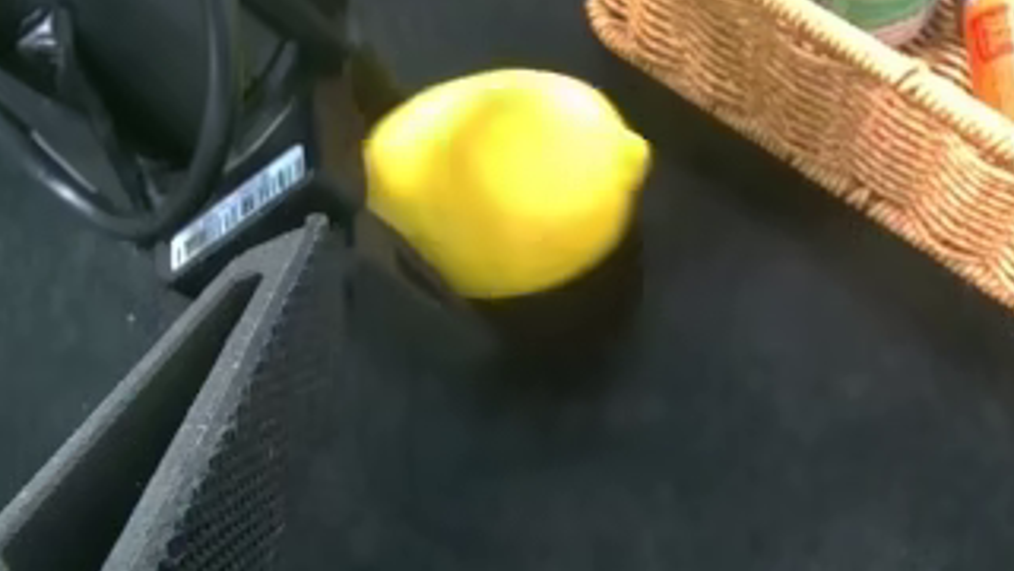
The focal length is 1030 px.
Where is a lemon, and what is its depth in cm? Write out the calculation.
Pixel: (505, 160)
Endpoints: (426, 90), (596, 261)
Size in the image = √((596 − 426)² + (261 − 90)²) = 241 px
Real size ≈ 6.7 cm
Depth = focal length × real size ÷ size in the image = 1030 × 6.7 ÷ 241 = 28.6 cm
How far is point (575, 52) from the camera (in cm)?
37.2
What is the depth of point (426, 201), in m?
0.280
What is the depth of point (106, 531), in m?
0.088
